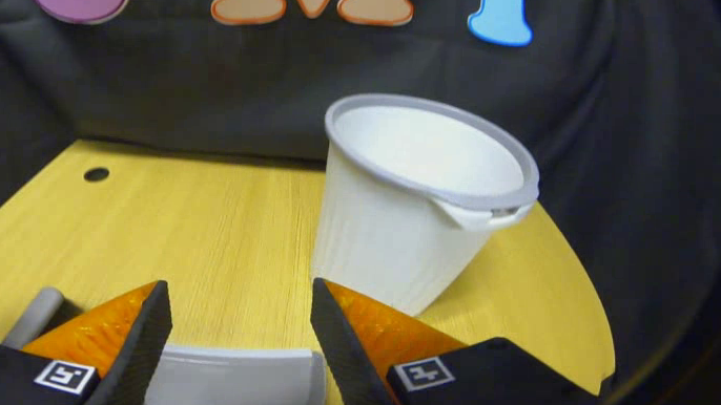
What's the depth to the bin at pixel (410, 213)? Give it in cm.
27.2 cm
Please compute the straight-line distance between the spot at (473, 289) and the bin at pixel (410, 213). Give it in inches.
11.4 in
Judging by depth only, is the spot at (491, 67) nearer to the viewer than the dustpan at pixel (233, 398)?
No
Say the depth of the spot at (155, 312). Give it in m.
0.108 m
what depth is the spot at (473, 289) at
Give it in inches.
19.0 in
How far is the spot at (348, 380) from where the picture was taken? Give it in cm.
9.9 cm
